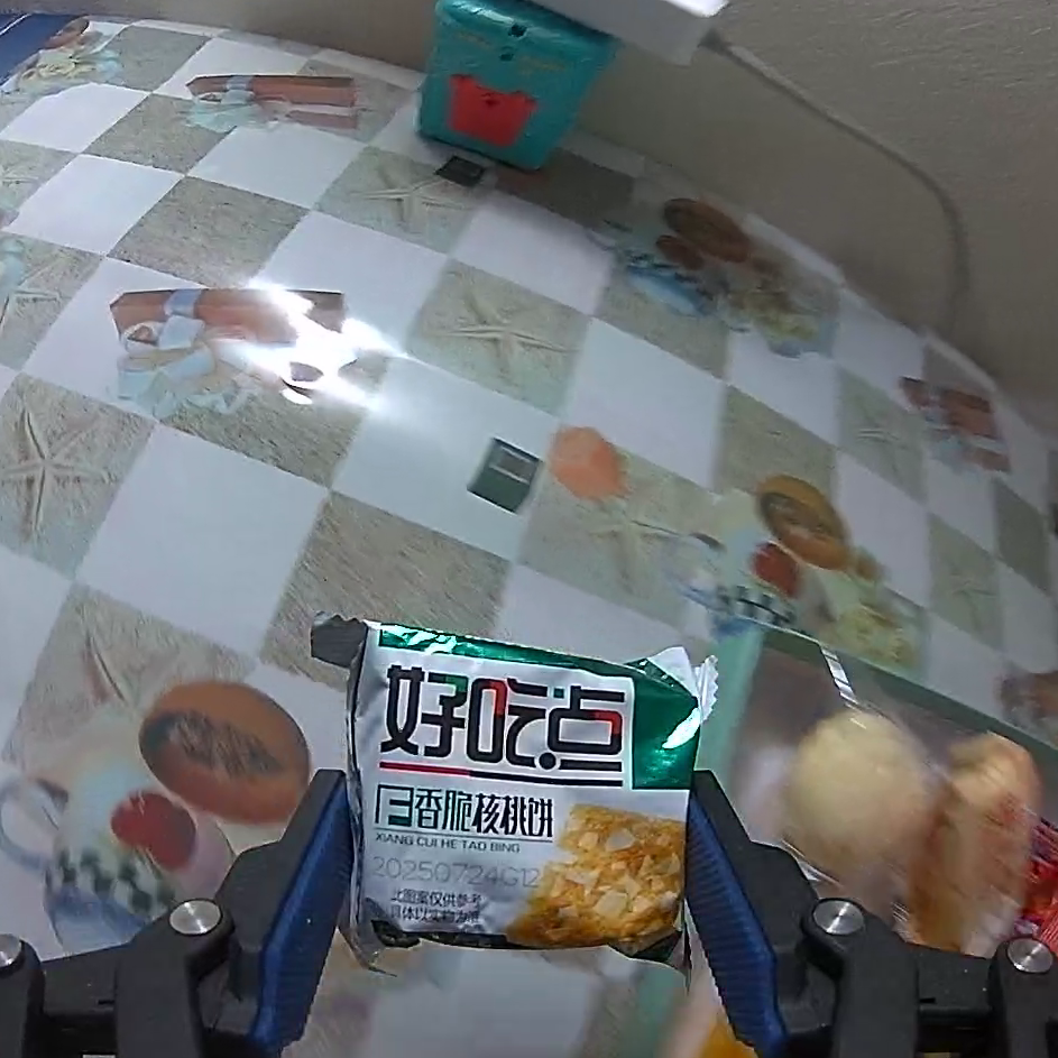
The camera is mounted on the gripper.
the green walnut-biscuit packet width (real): 53 millimetres
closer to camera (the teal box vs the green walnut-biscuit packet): the green walnut-biscuit packet
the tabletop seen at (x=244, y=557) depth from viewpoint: 205 millimetres
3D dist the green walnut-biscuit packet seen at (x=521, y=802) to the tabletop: 141 millimetres
